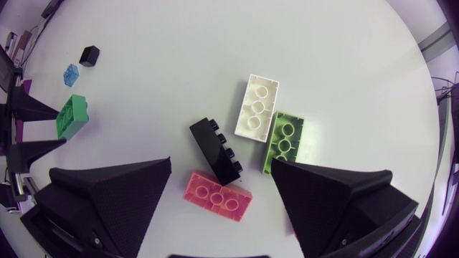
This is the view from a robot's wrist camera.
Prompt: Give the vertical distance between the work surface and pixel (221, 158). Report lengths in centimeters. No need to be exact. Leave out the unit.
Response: 3

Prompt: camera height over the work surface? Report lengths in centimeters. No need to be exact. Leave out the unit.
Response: 18

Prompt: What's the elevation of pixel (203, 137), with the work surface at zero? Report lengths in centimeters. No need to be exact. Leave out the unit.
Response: 3

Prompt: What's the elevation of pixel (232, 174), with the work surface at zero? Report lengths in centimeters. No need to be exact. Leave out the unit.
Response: 3

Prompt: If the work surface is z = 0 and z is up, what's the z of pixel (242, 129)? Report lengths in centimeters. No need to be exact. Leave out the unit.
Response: 2

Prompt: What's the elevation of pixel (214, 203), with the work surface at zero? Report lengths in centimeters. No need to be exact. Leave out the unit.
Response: 2

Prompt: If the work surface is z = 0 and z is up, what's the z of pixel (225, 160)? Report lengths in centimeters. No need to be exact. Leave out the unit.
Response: 3

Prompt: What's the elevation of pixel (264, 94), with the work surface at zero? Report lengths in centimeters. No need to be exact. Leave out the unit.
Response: 2

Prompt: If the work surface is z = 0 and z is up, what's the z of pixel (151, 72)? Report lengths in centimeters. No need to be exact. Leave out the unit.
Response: 0

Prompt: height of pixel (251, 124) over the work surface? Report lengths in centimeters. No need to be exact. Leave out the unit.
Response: 2

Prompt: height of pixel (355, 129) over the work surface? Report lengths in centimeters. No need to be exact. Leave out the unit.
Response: 0

